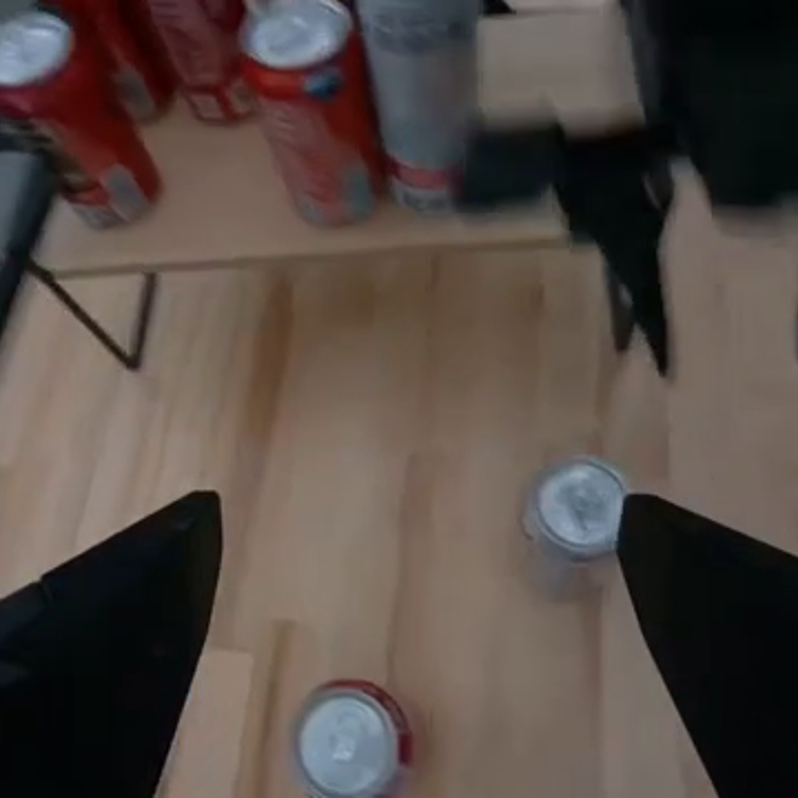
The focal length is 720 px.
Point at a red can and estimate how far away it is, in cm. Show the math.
Location: (353, 739)
Endpoints: (295, 738), (411, 738)
Span in pixels = 411 − 295 = 116 px
True span ≈ 5.8 cm
Depth = focal length × true span ÷ span in pixels = 720 × 5.8 ÷ 116 = 36.0 cm
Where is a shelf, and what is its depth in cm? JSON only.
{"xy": [205, 211], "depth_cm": 48.4}
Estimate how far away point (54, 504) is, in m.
0.573
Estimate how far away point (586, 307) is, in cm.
56.9
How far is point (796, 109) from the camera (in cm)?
16.1
